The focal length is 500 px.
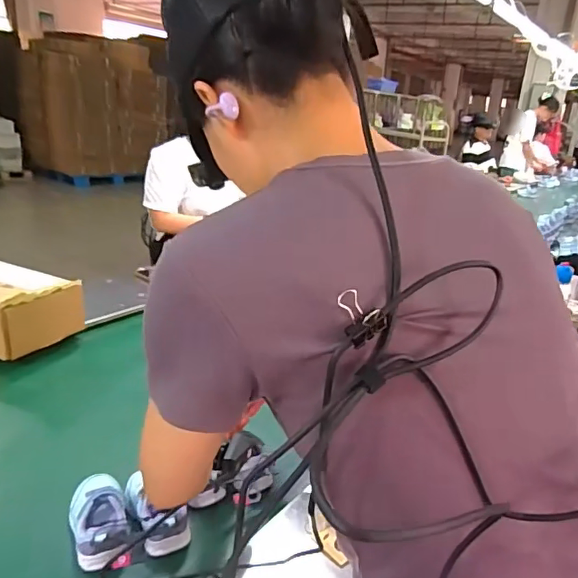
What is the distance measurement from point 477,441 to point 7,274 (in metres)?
1.219

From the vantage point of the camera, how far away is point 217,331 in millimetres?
345

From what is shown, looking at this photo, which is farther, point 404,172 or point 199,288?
point 404,172

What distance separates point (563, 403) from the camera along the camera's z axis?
368 millimetres

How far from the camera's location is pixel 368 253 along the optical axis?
1.121 ft

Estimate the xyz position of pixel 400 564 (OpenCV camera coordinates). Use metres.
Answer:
(0.084, 0.205, 0.350)

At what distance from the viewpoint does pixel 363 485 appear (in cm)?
34.1

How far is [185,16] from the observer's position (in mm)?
444

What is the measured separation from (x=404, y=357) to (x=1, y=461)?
2.774ft

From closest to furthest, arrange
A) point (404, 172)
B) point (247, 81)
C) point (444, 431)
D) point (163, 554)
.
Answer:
1. point (444, 431)
2. point (404, 172)
3. point (247, 81)
4. point (163, 554)

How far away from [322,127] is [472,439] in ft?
0.894

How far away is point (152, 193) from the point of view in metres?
1.881

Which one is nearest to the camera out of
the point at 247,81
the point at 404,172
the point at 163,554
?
the point at 404,172

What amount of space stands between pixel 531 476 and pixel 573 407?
0.239 feet

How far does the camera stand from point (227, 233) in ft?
1.158

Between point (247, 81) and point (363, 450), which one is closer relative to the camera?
point (363, 450)

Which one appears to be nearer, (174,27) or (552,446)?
(552,446)

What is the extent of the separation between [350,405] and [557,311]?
0.212 metres

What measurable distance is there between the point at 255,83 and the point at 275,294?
0.196 m

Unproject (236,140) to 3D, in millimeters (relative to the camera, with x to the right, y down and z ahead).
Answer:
(-40, -129, 464)

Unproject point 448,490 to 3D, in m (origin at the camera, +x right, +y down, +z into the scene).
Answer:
(0.110, 0.137, 0.319)

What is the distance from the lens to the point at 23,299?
1.103 metres

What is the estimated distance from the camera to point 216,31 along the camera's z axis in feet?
1.403
